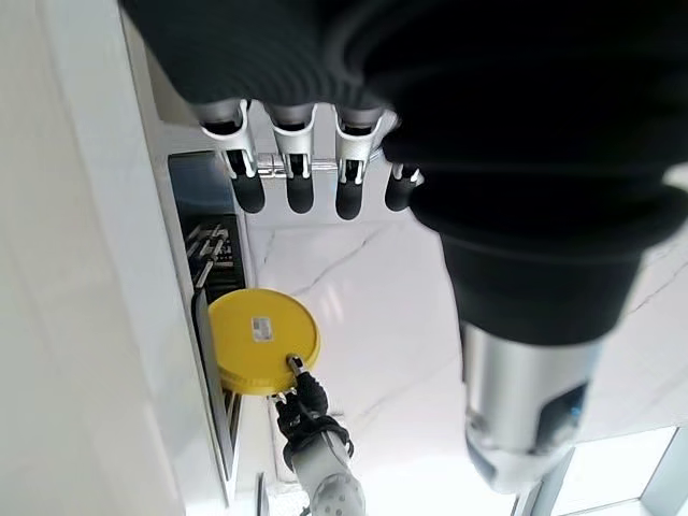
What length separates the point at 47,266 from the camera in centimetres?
16.3

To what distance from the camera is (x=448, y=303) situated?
0.90m

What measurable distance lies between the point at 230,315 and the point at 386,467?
884mm

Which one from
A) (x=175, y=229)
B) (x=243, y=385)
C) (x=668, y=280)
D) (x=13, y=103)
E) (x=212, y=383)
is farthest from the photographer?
(x=668, y=280)

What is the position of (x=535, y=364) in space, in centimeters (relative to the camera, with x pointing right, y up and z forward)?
(3.6, -1.7, 6.5)

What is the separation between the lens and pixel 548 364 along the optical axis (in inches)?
2.55

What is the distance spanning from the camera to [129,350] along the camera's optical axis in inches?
7.27

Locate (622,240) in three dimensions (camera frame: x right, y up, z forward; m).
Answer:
(0.041, 0.006, 0.049)

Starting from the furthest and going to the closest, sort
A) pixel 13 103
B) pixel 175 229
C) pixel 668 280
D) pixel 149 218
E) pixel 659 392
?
pixel 659 392
pixel 668 280
pixel 175 229
pixel 149 218
pixel 13 103

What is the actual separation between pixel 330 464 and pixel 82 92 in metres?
0.36

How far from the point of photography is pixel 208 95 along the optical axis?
7.9 centimetres

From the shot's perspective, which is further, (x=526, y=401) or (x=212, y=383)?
(x=212, y=383)

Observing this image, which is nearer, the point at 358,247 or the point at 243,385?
the point at 243,385

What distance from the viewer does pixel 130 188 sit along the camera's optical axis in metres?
0.18

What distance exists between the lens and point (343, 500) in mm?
326

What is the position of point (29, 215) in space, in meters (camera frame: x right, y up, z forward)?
(-0.148, 0.029, 0.154)

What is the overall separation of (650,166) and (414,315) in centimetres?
87.2

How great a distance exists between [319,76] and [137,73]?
194 mm

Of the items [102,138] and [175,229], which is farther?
[175,229]

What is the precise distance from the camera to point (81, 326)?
17.6 cm

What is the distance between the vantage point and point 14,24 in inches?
4.99

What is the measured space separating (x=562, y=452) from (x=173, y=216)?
0.832 feet

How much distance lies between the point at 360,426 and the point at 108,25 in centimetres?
104.4
